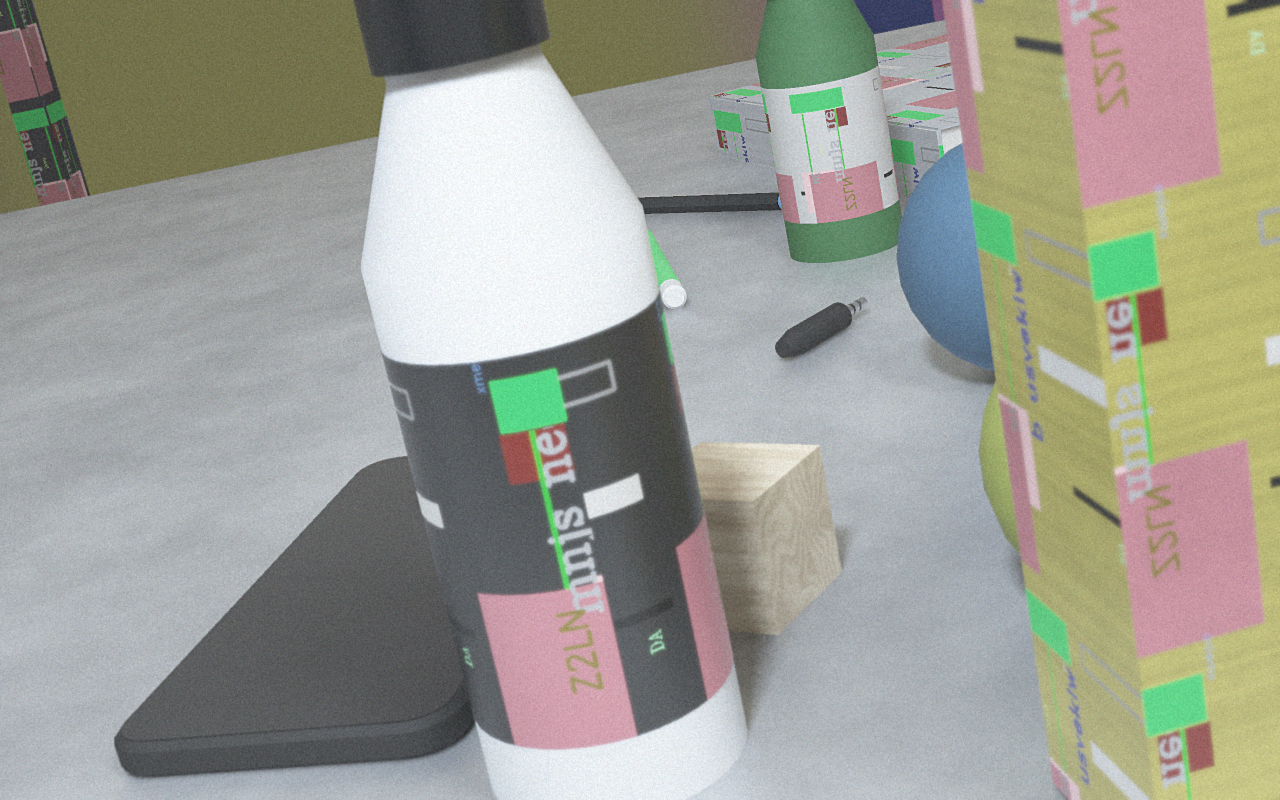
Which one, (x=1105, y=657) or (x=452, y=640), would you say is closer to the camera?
(x=1105, y=657)

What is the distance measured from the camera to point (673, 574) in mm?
296

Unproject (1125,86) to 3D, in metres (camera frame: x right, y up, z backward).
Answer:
(0.060, 0.039, -0.215)

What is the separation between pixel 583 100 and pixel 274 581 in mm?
795

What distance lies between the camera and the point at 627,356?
0.284 m

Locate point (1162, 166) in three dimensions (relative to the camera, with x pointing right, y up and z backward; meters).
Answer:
(0.065, 0.029, -0.219)

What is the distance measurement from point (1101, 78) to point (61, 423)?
50.0cm

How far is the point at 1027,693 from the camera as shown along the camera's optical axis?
0.316 m

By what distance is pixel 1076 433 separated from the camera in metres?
0.239

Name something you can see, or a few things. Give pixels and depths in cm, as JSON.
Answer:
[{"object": "plug", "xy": [818, 328], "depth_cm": 53.7}, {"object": "bottle", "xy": [542, 416], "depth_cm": 28.0}]

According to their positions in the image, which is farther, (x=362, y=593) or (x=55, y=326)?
(x=55, y=326)

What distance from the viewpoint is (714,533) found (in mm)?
357

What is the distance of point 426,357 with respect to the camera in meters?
0.281

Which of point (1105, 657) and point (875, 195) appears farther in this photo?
point (875, 195)

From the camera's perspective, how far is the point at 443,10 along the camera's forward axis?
26.9 centimetres

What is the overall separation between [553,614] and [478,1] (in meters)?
0.100

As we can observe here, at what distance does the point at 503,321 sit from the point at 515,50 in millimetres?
43

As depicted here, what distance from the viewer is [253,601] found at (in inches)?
16.14
